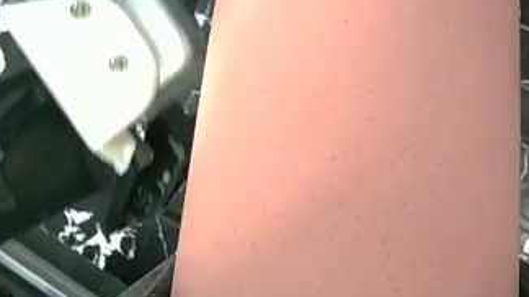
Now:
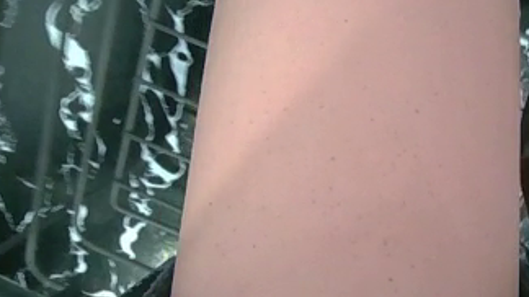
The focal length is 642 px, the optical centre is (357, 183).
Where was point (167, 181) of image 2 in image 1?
hidden
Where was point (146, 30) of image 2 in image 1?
hidden
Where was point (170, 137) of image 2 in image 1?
hidden
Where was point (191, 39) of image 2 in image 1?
hidden
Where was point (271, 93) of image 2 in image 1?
moved
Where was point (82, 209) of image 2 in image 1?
hidden
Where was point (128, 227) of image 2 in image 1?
hidden
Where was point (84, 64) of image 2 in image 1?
hidden
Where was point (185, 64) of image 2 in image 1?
hidden
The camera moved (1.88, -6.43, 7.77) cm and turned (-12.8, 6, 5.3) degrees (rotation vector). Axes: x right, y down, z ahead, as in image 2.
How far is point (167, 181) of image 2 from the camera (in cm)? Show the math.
Same point in image 1: hidden, so can't triangulate
Depth: about 36.0 cm
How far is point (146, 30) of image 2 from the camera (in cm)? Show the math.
Same point in image 1: hidden, so can't triangulate
Depth: about 32.2 cm
